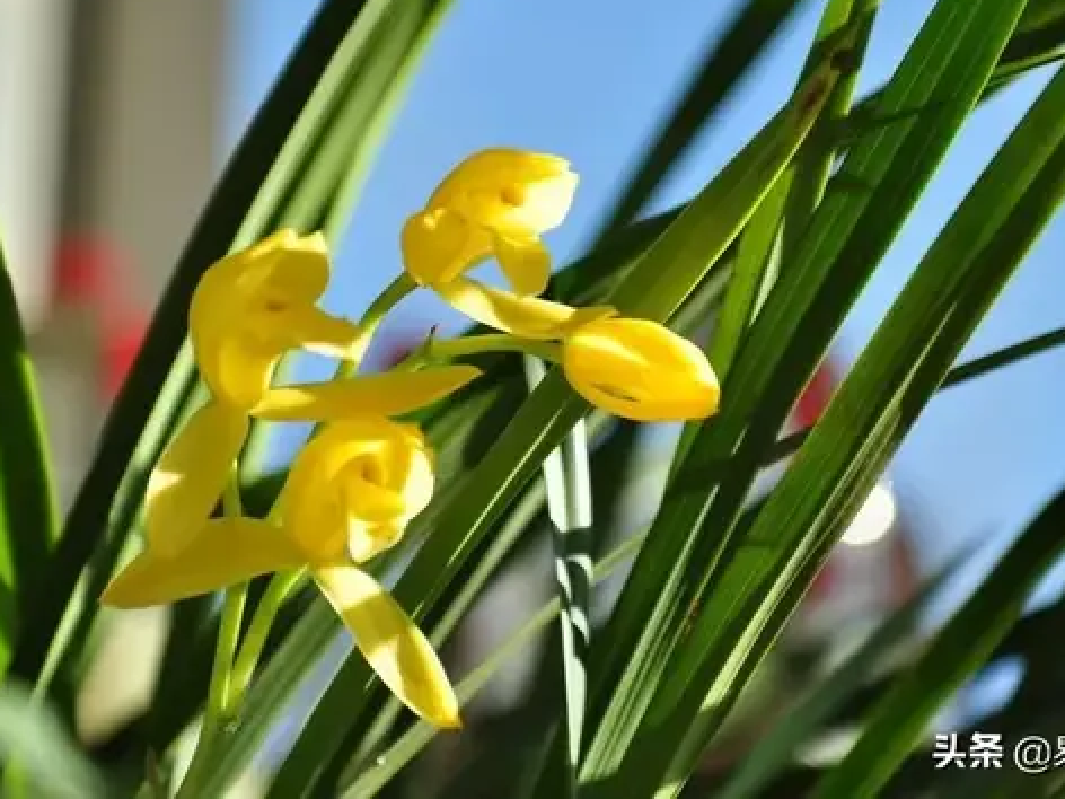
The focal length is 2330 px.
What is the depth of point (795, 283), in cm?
33.3
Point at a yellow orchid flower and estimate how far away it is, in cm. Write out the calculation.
Location: (323, 542)
Opposite edges: (134, 560), (423, 633)
Apparent span = sqrt((423 - 134)^2 + (633 - 560)^2) = 298 px
True span ≈ 3.5 cm
Distance from the camera = focal length * true span / apparent span = 2330 * 3.5 / 298 = 27.4 cm
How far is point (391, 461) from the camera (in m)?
0.273
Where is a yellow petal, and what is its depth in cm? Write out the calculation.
Location: (364, 396)
Opposite edges: (251, 411), (479, 373)
Apparent span = sqrt((479 - 251)^2 + (411 - 373)^2) = 231 px
True span ≈ 2.8 cm
Distance from the camera = focal length * true span / apparent span = 2330 * 2.8 / 231 = 28.2 cm
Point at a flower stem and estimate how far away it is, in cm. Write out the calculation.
Location: (224, 644)
Opposite edges: (192, 764), (238, 479)
Apparent span = sqrt((238 - 192)^2 + (764 - 479)^2) = 289 px
True span ≈ 3.7 cm
Distance from the camera = focal length * true span / apparent span = 2330 * 3.7 / 289 = 29.8 cm
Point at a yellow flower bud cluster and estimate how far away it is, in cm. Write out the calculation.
Location: (364, 411)
Opposite edges: (116, 606), (576, 181)
Apparent span = sqrt((576 - 116)^2 + (606 - 181)^2) = 626 px
True span ≈ 7.5 cm
Distance from the camera = focal length * true span / apparent span = 2330 * 7.5 / 626 = 27.9 cm
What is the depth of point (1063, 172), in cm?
31.6
